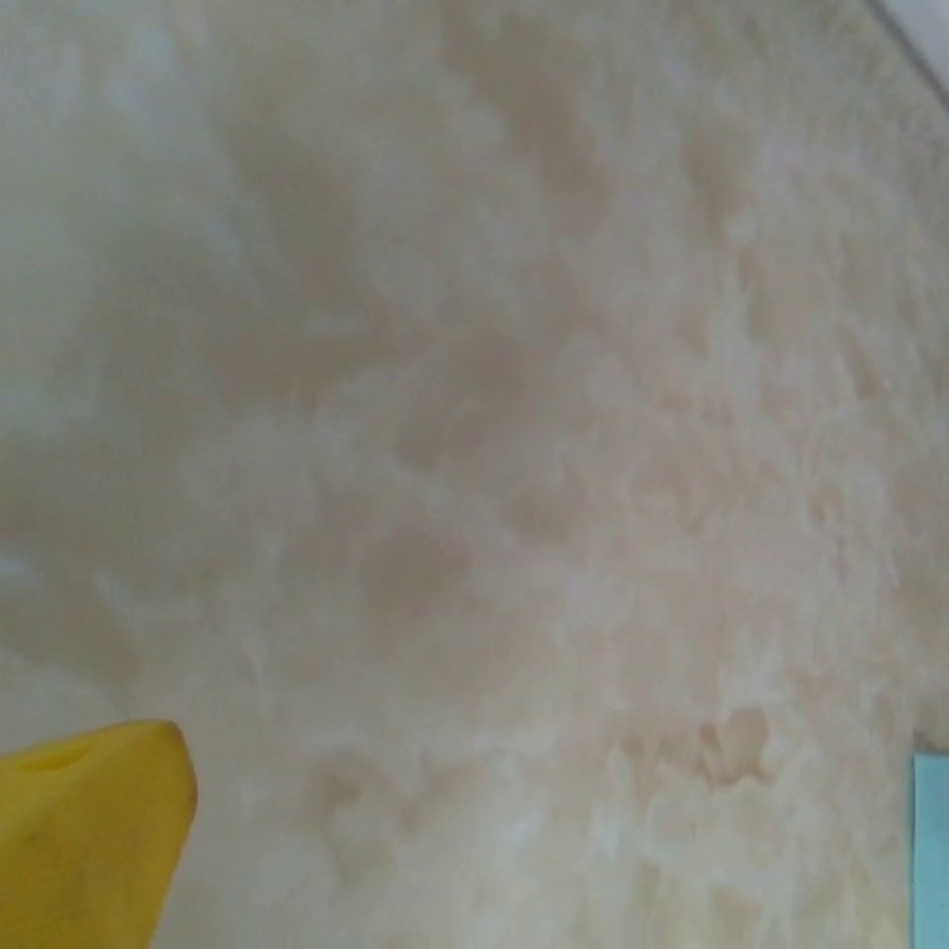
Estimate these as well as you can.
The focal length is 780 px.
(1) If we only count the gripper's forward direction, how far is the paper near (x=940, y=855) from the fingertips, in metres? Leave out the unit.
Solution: 0.177
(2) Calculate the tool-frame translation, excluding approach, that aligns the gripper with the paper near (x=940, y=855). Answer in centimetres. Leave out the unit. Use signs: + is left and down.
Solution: -16.8, 24.0
